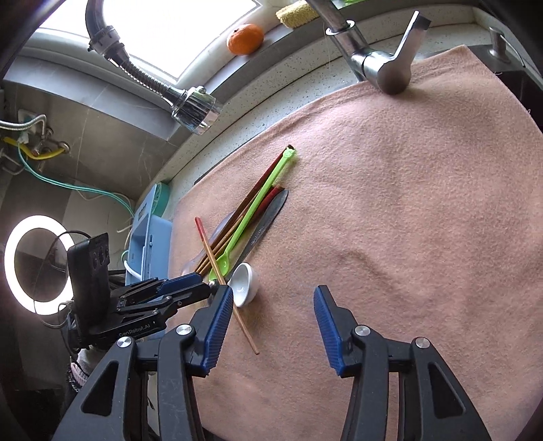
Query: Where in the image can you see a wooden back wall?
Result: I can't spot any wooden back wall.
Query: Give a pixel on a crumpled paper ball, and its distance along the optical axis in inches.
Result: I don't see any crumpled paper ball in this image.
Query: Measure the straight-line distance from the spot at (357, 90) to the spot at (396, 109). A rough figure will do.
Result: 2 inches
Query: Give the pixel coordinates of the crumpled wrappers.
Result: I can't tell, because I don't see any crumpled wrappers.
Query: Where in the image do you see the blue rack, and how far from the camera (in inches)?
Result: (149, 237), 13 inches
